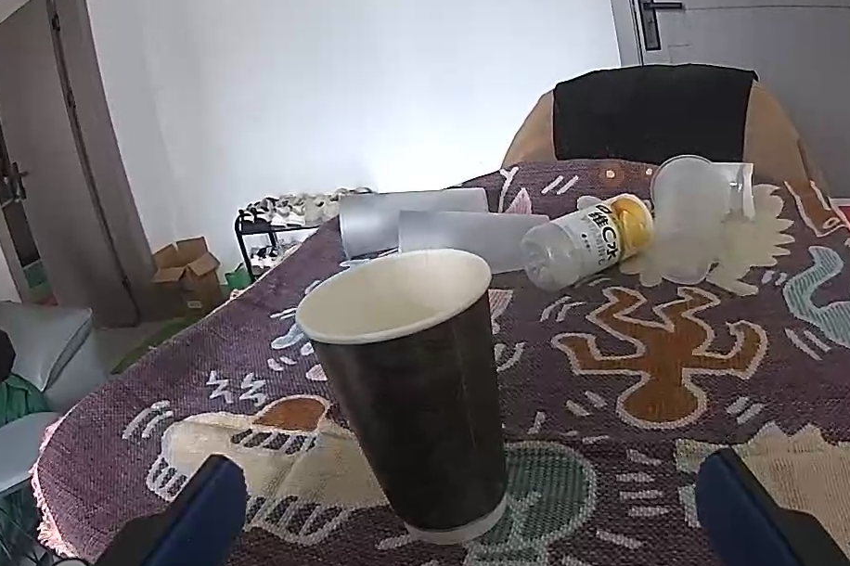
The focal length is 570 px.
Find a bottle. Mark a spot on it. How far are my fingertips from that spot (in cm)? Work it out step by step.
Where the fingertips would meet: pixel (474, 448), depth ≈ 12.9 cm
Bottle: pixel (589, 239), depth ≈ 50.9 cm
Ahead = object depth - fingertip depth = 50.9 - 12.9 = 38.0 cm
Right of the fingertips ≈ 10.8 cm
Down from the fingertips ≈ -8.3 cm
Total distance = √(ahead² + right² + down²) = √(38.0² + 10.8² + (-8.3)²) = 40.4 cm
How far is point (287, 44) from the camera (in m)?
2.134
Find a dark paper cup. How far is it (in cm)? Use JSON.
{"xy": [399, 331], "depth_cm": 20.9}
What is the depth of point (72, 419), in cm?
39.5
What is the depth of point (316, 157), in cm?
232.7
